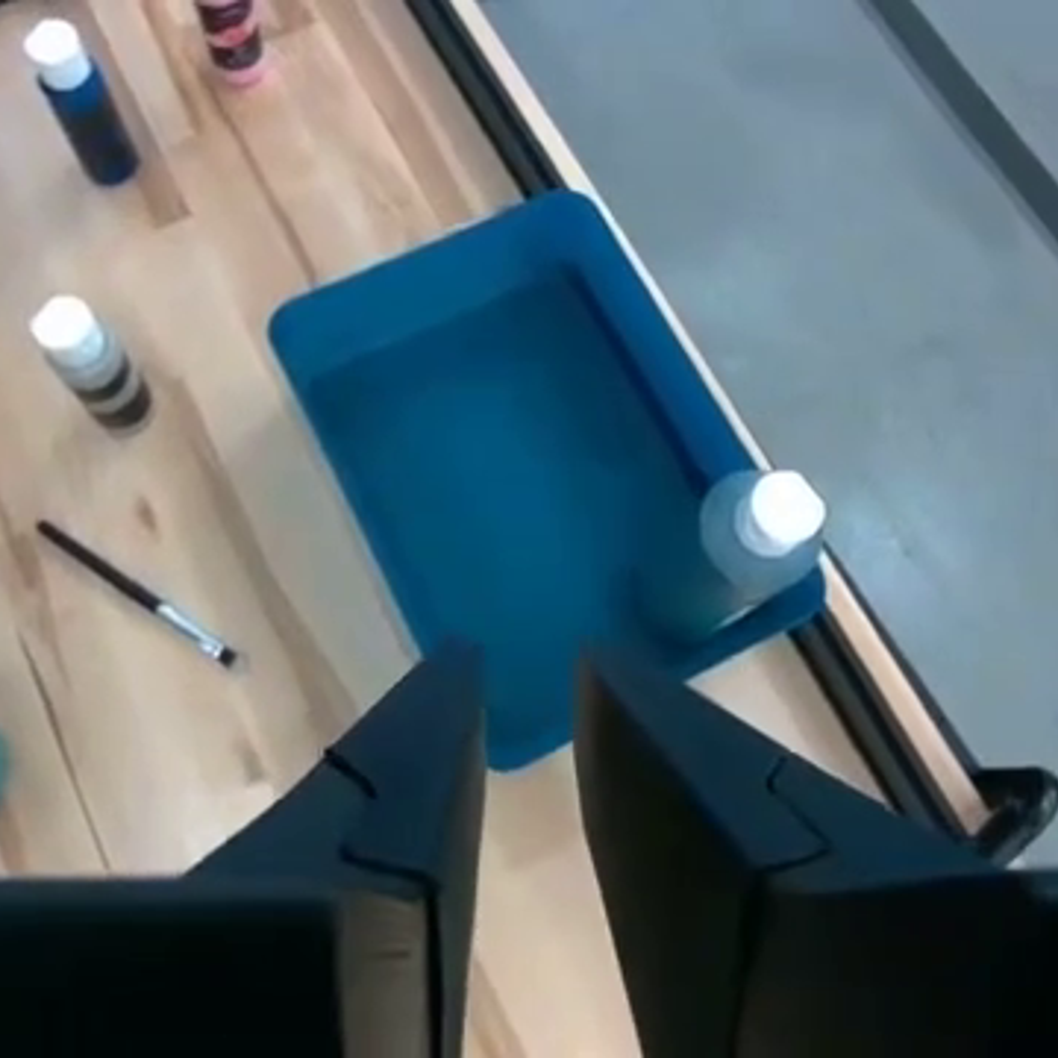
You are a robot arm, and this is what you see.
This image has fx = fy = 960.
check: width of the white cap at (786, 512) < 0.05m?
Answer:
yes
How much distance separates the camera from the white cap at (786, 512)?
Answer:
0.348m
